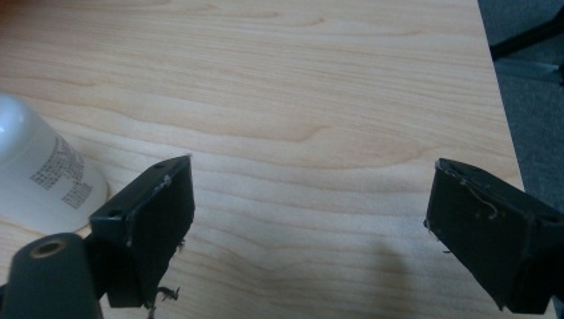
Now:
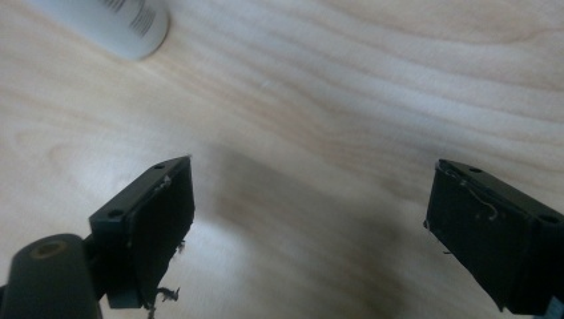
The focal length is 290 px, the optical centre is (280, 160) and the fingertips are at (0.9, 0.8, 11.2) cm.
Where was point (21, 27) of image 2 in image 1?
out of view
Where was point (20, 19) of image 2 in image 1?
out of view
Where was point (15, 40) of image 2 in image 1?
out of view
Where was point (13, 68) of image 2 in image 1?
out of view
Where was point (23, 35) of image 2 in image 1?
out of view
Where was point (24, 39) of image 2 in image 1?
out of view
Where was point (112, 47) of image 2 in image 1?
[44, 222]
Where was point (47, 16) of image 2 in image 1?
out of view
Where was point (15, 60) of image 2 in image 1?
out of view
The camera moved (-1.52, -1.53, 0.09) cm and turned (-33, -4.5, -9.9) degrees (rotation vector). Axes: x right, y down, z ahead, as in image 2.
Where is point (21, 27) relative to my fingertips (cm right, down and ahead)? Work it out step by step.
Same point in image 1: out of view, so can't triangulate
Estimated depth ≈ 11.8 cm
Right of the camera = (x - centre x) × depth / focal length = (21 - 280) × 11.8 / 290 = -10.5 cm
Down from the camera = (y - centre y) × depth / focal length = (27 - 160) × 11.8 / 290 = -5.4 cm
Offset = (right, down, depth) - fingertips = (-10.5, -5.4, 11.8) - (0.9, 0.8, 11.2) = (-11.4, -6.2, 0.6) cm
Would the fingertips close on that exact spot? no
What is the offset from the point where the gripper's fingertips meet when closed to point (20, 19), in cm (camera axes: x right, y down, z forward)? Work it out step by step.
Same point in image 1: out of view, so can't triangulate
Estimated depth ≈ 11.8 cm
Right of the camera = (x - centre x) × depth / focal length = (20 - 280) × 11.8 / 290 = -10.6 cm
Down from the camera = (y - centre y) × depth / focal length = (19 - 160) × 11.8 / 290 = -5.7 cm
Offset = (right, down, depth) - fingertips = (-10.6, -5.7, 11.8) - (0.9, 0.8, 11.2) = (-11.5, -6.5, 0.6) cm
Would the fingertips close on that exact spot? no
